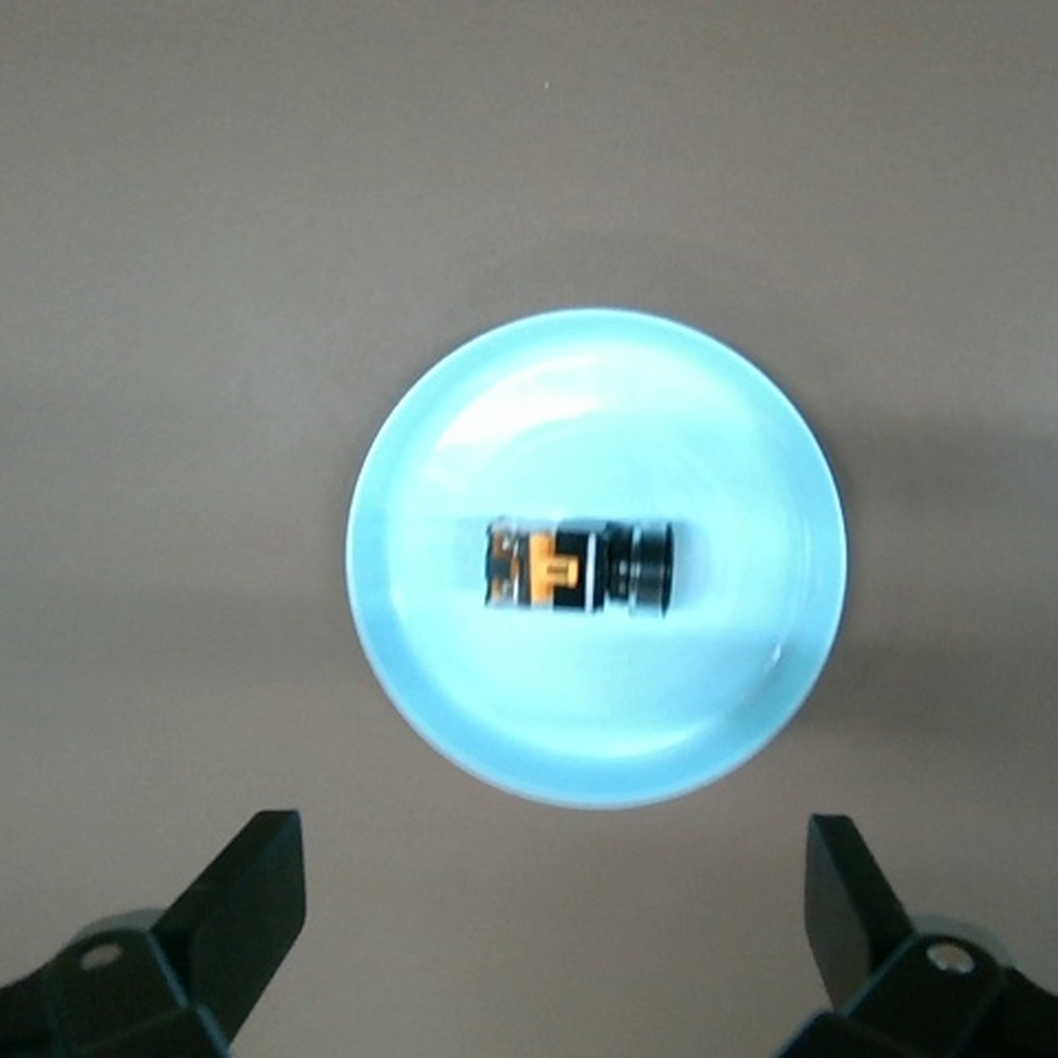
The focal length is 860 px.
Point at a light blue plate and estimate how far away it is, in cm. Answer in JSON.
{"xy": [580, 413], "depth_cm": 31.9}
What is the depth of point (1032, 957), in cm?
34.1
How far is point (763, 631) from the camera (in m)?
0.325
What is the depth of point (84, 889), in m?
0.368
